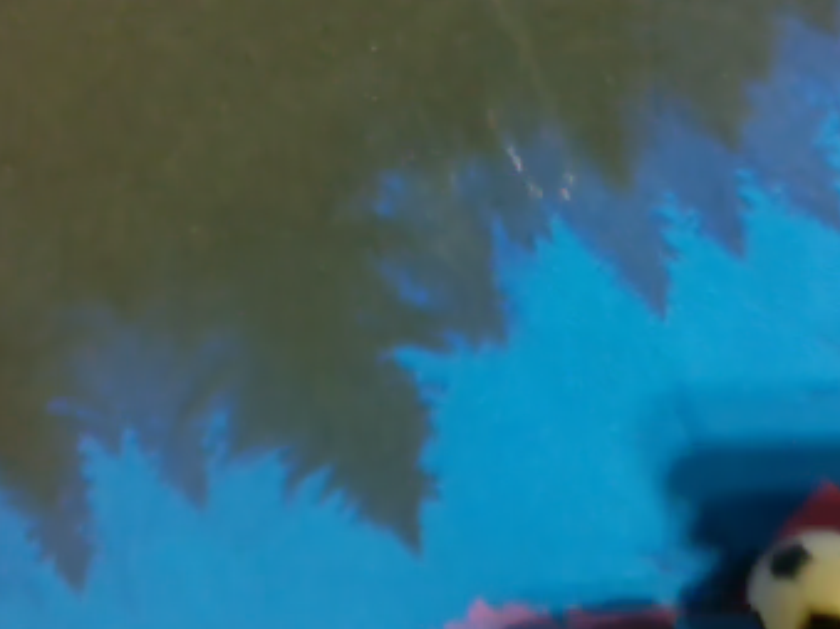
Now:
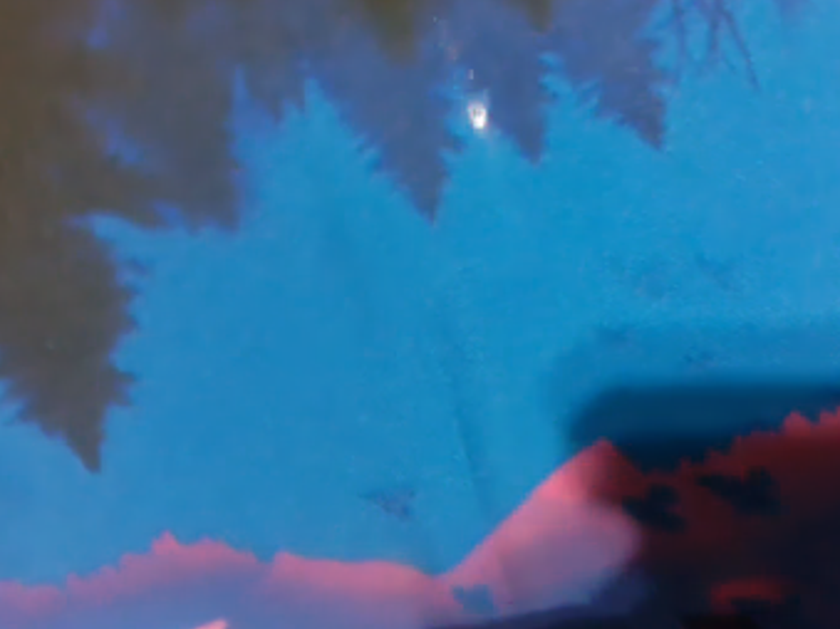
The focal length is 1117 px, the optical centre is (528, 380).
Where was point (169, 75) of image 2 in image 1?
[442, 231]
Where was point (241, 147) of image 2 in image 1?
[504, 279]
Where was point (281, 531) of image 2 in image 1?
[569, 586]
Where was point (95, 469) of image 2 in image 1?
[417, 553]
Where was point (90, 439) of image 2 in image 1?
[412, 528]
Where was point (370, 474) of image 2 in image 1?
[637, 530]
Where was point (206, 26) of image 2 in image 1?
[467, 189]
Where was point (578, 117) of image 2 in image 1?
[773, 218]
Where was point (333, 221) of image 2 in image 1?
[583, 328]
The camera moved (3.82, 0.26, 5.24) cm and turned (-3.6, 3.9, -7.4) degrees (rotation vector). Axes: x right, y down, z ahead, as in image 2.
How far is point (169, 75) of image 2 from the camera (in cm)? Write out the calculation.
Same point in image 1: (442, 231)
Lens distortion: small
Corrected for the turn = (442, 231) rotated by (3.6, -3.9, 7.4) degrees = (389, 143)
Parallax in x = 389 - 169 = 220 px
Pixels from centre = 389 - 528 = -139 px
Depth = (focal length × move right - pixels from centre × move ahead) / parallax = (1117 × 3.82 - (-139) × 5.24) / 220 = (4266.94 - (-728.36)) / 220 = 4995.3 / 220 = 22.7 cm
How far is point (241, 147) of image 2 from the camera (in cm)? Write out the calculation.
Same point in image 1: (504, 279)
Lens distortion: small
Corrected for the turn = (504, 279) rotated by (3.6, -3.9, 7.4) degrees = (445, 200)
Parallax in x = 445 - 241 = 204 px
Pixels from centre = 445 - 528 = -83 px
Depth = (focal length × move right - pixels from centre × move ahead) / parallax = (1117 × 3.82 - (-83) × 5.24) / 204 = (4266.94 - (-434.92)) / 204 = 4701.86 / 204 = 23.0 cm
